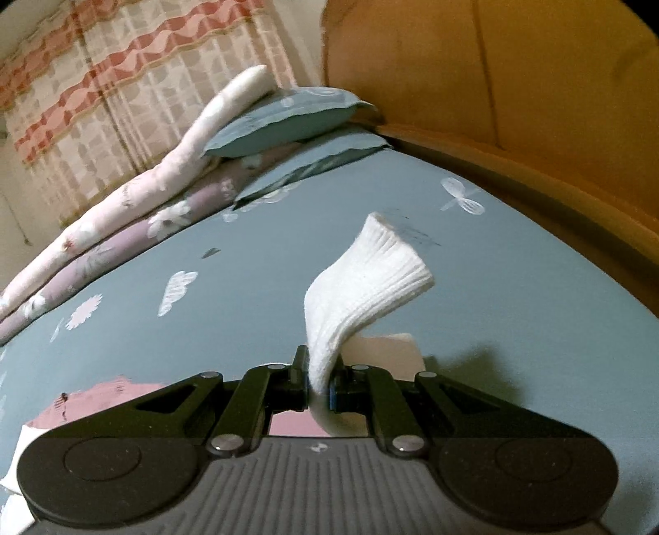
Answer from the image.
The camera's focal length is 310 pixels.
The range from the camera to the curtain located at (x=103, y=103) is 154 centimetres.
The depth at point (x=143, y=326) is 44 centimetres.
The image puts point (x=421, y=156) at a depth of 58 centimetres.
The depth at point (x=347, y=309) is 11 centimetres.
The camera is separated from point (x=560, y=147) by 23 centimetres.
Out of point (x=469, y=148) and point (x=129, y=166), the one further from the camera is point (x=129, y=166).
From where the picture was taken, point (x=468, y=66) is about 31 centimetres away.
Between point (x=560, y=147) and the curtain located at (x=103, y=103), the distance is 255 centimetres.
